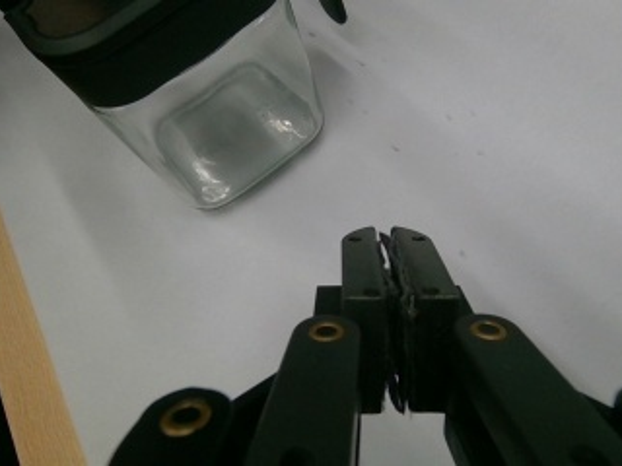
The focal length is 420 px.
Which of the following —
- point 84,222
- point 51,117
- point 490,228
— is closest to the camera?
point 490,228

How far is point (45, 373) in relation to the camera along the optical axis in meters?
0.171

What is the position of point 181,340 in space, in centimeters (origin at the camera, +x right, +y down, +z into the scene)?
(-4.8, 4.1, 16.3)

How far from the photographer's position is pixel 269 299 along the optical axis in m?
0.162

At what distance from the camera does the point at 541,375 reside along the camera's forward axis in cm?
5.4

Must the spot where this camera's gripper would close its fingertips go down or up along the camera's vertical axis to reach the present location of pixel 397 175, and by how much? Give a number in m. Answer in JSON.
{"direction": "up", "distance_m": 0.030}

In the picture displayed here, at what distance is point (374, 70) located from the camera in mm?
199

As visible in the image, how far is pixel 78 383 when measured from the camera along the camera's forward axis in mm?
165

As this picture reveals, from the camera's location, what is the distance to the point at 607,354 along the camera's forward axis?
0.125 metres

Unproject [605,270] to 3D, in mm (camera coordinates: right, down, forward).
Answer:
(101, 13, 136)

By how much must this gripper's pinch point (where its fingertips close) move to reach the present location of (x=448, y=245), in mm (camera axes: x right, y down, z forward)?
(32, -2, 42)

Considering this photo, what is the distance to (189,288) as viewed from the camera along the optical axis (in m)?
0.172

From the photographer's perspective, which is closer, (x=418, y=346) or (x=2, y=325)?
(x=418, y=346)

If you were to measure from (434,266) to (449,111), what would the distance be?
121mm

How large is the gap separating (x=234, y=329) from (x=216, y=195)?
6.0 centimetres

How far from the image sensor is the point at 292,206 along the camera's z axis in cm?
17.7

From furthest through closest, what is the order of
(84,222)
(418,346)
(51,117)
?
(51,117)
(84,222)
(418,346)

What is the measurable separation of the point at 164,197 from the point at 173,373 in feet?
0.258

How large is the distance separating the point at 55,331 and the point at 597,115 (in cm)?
23.5

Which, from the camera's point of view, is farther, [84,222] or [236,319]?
[84,222]

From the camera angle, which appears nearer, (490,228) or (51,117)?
(490,228)

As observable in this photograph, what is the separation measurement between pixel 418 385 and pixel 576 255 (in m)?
0.103

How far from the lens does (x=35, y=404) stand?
167mm

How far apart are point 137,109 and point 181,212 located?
6.4 cm

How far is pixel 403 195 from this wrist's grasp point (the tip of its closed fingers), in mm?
63

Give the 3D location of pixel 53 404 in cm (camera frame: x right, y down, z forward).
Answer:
(-9.5, 6.4, 16.5)

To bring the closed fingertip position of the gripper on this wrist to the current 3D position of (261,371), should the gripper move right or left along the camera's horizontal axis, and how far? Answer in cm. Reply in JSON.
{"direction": "left", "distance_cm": 3.6}
